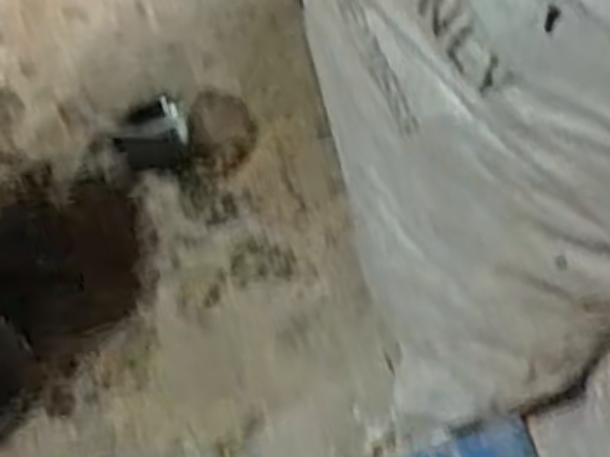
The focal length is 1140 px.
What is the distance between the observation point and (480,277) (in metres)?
0.566

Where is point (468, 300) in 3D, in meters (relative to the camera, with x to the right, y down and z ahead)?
(0.084, 0.037, 0.579)

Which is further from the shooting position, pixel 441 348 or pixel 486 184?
pixel 441 348

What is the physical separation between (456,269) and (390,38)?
12.8 cm

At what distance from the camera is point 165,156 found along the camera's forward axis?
74.5cm

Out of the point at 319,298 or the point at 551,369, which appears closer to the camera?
the point at 551,369

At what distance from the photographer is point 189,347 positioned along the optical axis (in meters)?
0.694

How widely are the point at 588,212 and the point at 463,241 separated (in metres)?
0.080

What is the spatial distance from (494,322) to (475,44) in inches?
6.92

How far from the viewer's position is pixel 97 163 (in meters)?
0.744

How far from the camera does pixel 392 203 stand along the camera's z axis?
57.4 centimetres

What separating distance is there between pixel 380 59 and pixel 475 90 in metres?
0.064

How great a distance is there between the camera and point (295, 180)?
0.737 m

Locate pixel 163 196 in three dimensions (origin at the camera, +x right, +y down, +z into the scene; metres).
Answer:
(-0.089, -0.021, 0.737)

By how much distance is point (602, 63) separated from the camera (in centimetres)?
42.1

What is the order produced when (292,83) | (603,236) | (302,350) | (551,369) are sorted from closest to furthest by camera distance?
(603,236) < (551,369) < (302,350) < (292,83)

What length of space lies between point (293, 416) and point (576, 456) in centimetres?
16.2

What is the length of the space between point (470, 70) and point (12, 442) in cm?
35.7

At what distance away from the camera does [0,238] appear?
2.367 feet

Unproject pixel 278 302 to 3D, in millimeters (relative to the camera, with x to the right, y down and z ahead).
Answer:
(-15, 45, 699)

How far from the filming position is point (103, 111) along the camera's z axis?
758mm

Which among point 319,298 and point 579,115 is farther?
point 319,298

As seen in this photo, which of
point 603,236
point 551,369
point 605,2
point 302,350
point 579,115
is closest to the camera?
point 605,2
